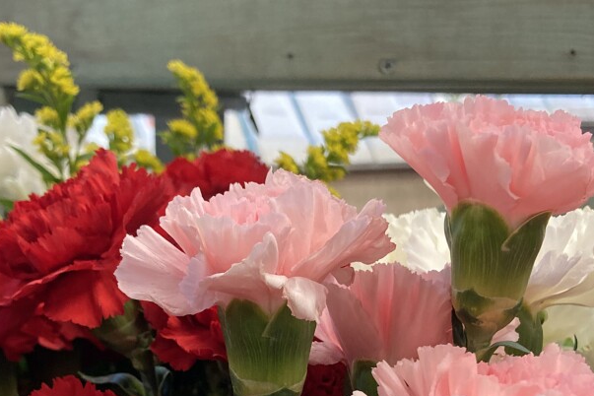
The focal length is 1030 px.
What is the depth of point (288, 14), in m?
0.489
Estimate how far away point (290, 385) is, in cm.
22.6
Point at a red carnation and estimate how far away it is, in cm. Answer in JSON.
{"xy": [66, 245], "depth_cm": 27.2}
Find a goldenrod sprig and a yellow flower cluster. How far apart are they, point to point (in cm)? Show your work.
Goldenrod sprig: at (330, 152), depth ~ 38.2 cm
Yellow flower cluster: at (52, 99), depth ~ 38.4 cm
Difference in the image plane ~ 10.5 cm
Depth difference = 38.4 - 38.2 = 0.2 cm
Total distance = sqrt(difference in the image plane**2 + depth difference**2) = sqrt(10.5**2 + 0.2**2) = 10.5 cm
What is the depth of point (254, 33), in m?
0.495
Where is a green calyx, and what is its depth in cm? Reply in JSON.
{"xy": [490, 268], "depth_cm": 22.4}
